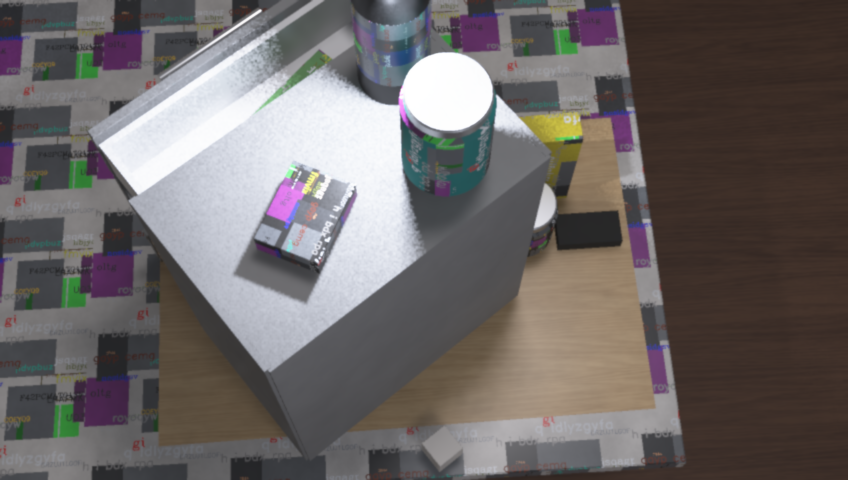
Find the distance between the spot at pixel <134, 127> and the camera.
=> 1.20 m
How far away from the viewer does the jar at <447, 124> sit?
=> 1.02 m
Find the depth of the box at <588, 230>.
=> 1.56 m
